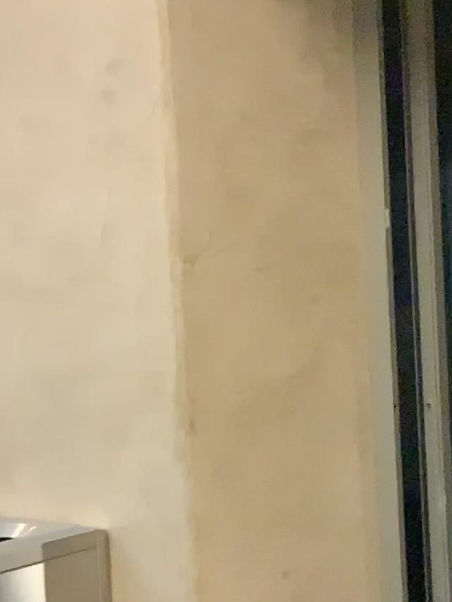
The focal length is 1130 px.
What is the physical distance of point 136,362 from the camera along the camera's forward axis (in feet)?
8.96

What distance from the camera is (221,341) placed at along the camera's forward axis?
9.04 ft

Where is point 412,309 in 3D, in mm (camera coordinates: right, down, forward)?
(506, 22, 3044)

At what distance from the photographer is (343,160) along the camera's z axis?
2.98 m

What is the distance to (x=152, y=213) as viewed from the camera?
2670mm

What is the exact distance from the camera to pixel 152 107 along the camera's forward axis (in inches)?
105

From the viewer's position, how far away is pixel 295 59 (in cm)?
291

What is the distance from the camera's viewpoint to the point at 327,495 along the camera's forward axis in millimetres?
2928

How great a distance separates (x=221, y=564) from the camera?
2.73 meters

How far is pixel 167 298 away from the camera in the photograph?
2.64m
